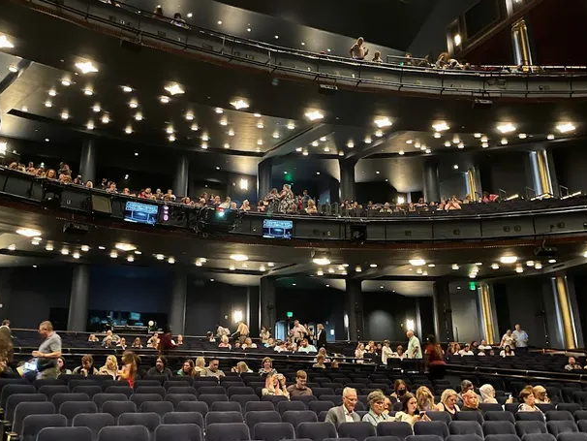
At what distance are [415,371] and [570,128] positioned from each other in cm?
1154

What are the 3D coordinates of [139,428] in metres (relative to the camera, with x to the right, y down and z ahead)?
(-1.47, 1.99, 4.96)

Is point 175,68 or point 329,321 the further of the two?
point 329,321

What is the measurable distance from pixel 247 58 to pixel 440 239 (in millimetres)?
9464

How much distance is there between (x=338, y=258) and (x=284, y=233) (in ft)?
10.4

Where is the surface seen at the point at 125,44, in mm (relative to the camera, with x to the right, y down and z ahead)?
(-4194, -4400, 12549)

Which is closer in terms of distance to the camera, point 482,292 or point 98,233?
point 98,233

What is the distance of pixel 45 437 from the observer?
456cm

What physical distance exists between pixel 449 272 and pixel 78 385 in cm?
1975

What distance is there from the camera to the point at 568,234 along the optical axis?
17359mm

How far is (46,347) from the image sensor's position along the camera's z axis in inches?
299

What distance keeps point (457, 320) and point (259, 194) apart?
12724 millimetres

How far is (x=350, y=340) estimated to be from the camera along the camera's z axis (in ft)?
80.7

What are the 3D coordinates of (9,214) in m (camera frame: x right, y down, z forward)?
(-8.41, -0.17, 14.86)

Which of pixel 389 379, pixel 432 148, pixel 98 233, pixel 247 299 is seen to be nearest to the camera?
pixel 389 379

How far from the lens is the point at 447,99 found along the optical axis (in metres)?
16.7

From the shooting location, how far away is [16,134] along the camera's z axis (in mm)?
22327

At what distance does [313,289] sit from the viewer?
30338 mm

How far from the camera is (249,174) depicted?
29.1 meters

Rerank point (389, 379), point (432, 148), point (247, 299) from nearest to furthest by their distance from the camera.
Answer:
1. point (389, 379)
2. point (432, 148)
3. point (247, 299)

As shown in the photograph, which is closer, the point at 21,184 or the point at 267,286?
the point at 21,184

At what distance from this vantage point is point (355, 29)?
82.8ft

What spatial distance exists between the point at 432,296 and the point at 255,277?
10.3 meters
